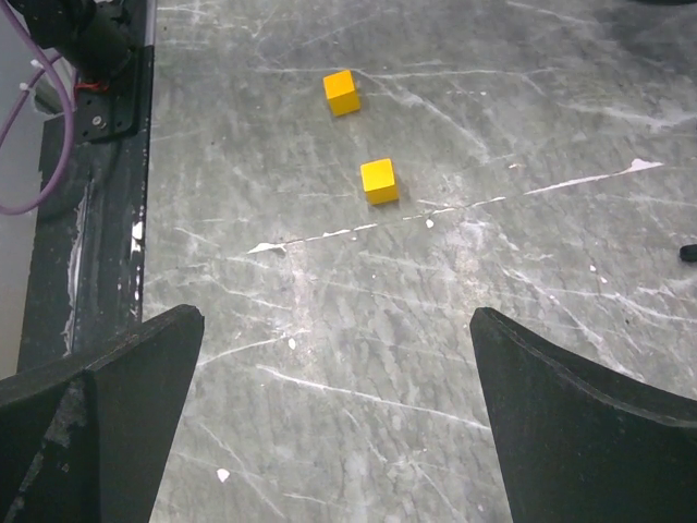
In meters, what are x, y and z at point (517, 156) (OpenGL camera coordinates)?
(0.135, 0.084, -0.376)

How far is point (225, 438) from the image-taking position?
0.354m

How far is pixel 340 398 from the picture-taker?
1.131 feet

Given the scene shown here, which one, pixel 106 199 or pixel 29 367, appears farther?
pixel 106 199

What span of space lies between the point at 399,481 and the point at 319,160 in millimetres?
265

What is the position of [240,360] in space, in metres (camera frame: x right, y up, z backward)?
(-0.085, -0.078, -0.373)

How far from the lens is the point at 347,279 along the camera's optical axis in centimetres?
37.5

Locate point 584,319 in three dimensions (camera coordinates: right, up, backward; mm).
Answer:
(162, -40, -324)

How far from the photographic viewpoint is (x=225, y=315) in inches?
15.29

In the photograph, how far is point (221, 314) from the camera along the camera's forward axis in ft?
1.280

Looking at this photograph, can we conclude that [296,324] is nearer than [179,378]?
No

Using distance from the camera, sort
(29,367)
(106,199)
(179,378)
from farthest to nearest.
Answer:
(106,199)
(29,367)
(179,378)

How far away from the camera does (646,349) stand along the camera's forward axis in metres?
0.309

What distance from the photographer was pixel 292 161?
425mm

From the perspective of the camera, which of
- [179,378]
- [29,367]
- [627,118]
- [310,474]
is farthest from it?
[29,367]

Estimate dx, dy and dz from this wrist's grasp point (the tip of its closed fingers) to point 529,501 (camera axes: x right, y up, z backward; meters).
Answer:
(0.045, -0.034, 0.047)

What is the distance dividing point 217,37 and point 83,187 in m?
0.210

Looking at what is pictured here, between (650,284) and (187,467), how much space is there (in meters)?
0.357

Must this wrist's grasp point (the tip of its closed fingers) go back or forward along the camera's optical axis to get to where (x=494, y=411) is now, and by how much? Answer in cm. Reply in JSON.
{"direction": "back", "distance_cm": 2.2}

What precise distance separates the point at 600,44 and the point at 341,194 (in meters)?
0.253

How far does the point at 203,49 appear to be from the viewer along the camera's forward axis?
502 millimetres

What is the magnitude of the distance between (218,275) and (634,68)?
0.383 m

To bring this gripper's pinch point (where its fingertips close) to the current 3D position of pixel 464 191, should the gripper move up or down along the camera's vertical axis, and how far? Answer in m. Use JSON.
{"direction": "up", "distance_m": 0.074}

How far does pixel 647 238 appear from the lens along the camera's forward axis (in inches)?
13.06

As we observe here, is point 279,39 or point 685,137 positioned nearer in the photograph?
point 685,137

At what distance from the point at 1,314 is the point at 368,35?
0.437 meters

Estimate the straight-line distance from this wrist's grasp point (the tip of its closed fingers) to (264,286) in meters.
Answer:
0.249
